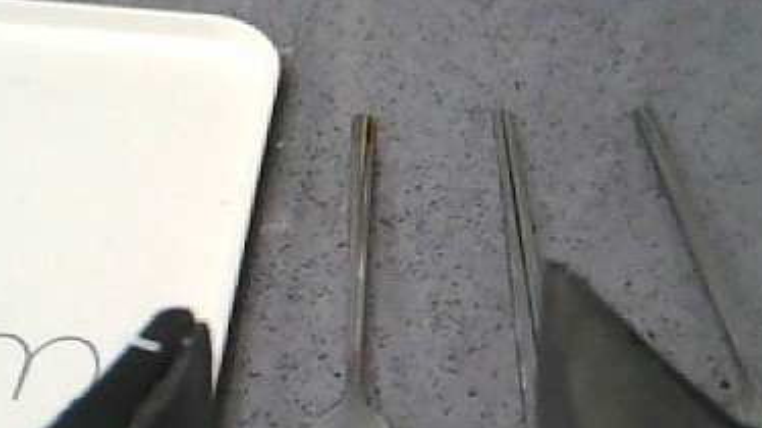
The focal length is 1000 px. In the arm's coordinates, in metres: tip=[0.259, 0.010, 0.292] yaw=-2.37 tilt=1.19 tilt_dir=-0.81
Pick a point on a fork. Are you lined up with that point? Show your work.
Fork: at (357, 408)
Where the gripper would land, going straight down: below the image
Gap right in the image ≈ -0.006 m
Gap up in the image ≈ 0.098 m
Image right, in the arm's axes = (cos(yaw), sin(yaw)) = (cos(-2.37), sin(-2.37)) = (-0.717, -0.697)
Image up, in the arm's axes = (-sin(yaw), cos(yaw)) = (0.697, -0.717)
Move = gap right × image right + gap up × image up = -0.006 × (-0.717, -0.697) + 0.098 × (0.697, -0.717) = (0.073, -0.066) m
Goal = tip + move = (0.259, 0.010) + (0.073, -0.066) = (0.332, -0.056) m
Distance to move = √(0.073² + (-0.066)²) = 0.098 m
Lined up (within 0.02 m)? 0.098 ≥ 0.02, so no
